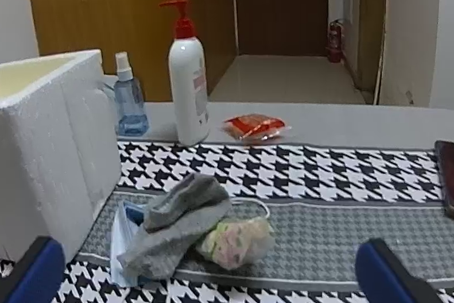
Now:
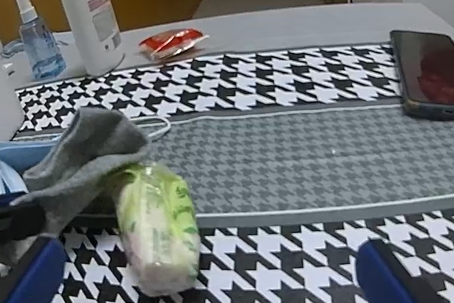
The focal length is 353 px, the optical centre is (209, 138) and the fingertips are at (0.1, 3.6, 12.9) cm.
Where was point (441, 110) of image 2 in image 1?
out of view
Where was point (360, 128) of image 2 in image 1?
[415, 224]
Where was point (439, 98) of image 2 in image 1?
out of view
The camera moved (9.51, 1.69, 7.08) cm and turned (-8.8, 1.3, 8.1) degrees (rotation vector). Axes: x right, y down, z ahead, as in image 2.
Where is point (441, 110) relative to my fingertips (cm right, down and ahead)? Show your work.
Match in image 1: out of view, so can't triangulate
Depth by eye ≈ 23.2 cm
Right of the camera ≈ 18.1 cm
Down from the camera ≈ -2.2 cm
Offset = (right, down, depth) − fingertips = (18.1, -2.2, 23.2) − (0.1, 3.6, 12.9) = (18.0, -5.8, 10.3) cm
Between the fingers? no
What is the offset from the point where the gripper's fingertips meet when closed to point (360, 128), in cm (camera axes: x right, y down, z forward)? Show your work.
Match in image 1: (415, 224)
Lens distortion: too large to triangulate
Depth by eye ≈ 24.8 cm
Right of the camera ≈ 11.4 cm
Down from the camera ≈ -0.8 cm
Offset = (right, down, depth) − fingertips = (11.4, -0.8, 24.8) − (0.1, 3.6, 12.9) = (11.3, -4.4, 11.9) cm
Between the fingers? no
